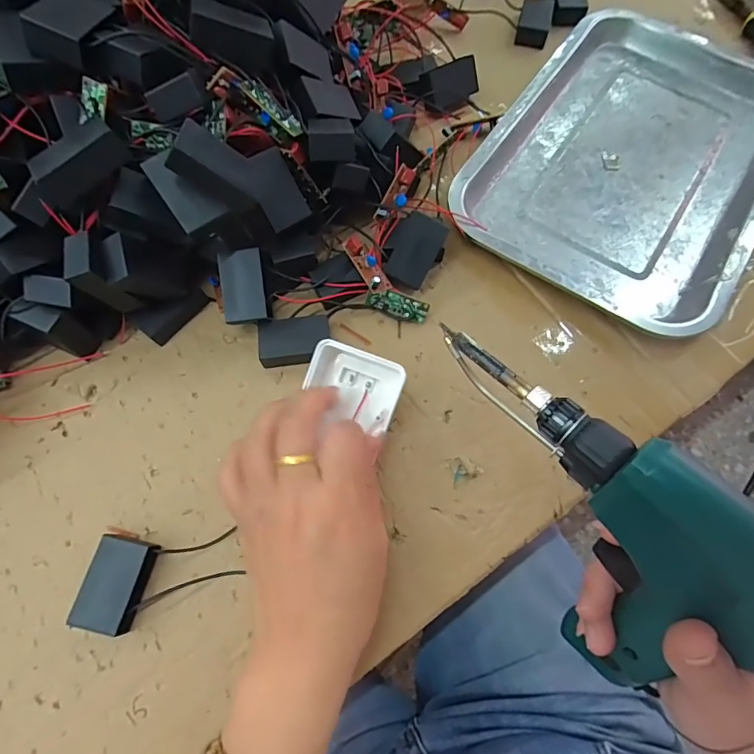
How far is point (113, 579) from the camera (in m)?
0.247
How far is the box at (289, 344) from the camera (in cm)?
31.4
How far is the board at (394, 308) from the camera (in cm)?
32.2
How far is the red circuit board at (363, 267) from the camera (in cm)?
31.2
